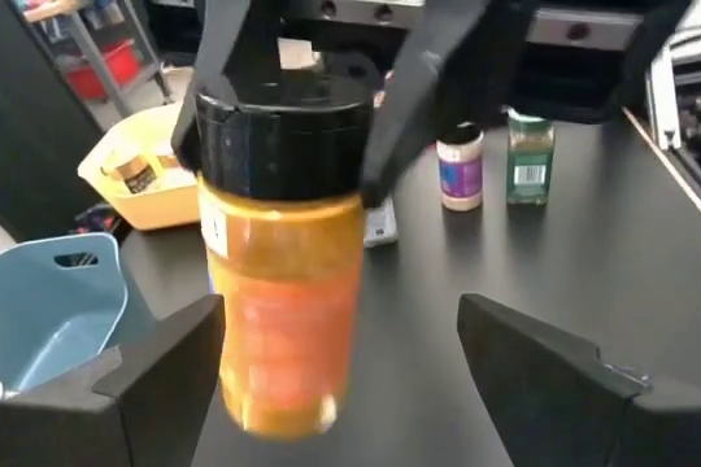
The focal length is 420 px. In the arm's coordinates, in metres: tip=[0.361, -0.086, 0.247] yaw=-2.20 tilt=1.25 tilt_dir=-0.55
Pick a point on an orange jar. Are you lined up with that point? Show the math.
Orange jar: at (277, 323)
Spot straight below the gripper: (343, 310)
Offset right in the image ≈ -0.019 m
Offset up in the image ≈ 0.000 m
Image right, in the arm's axes = (cos(yaw), sin(yaw)) = (cos(-2.20), sin(-2.20)) = (-0.589, -0.808)
Image up, in the arm's axes = (-sin(yaw), cos(yaw)) = (0.808, -0.589)
Move = offset right × image right + offset up × image up = -0.019 × (-0.589, -0.808) + 0.000 × (0.808, -0.589) = (0.011, 0.015) m
Target = tip + move = (0.361, -0.086) + (0.011, 0.015) = (0.372, -0.071) m
Distance to move = √(0.011² + 0.015²) = 0.019 m
Lined up (within 0.02 m)? 0.019 < 0.02, so yes
